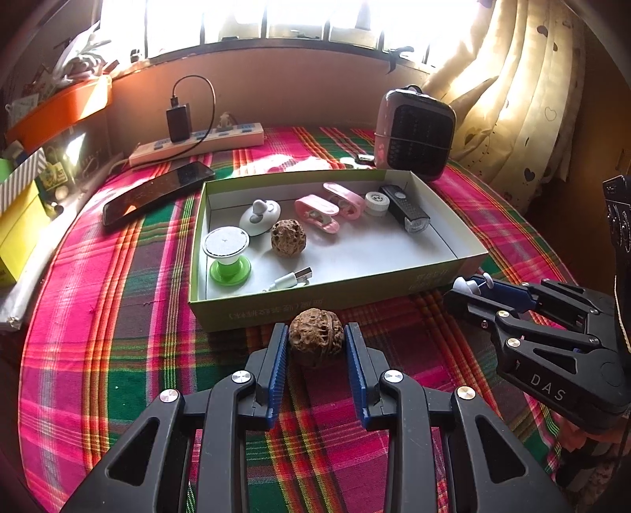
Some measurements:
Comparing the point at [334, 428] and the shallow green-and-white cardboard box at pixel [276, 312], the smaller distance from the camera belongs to the point at [334, 428].
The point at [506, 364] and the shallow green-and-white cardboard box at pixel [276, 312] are 5.4 in apart.
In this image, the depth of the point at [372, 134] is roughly 19.6 in.
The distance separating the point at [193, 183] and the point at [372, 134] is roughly 16.7 in.
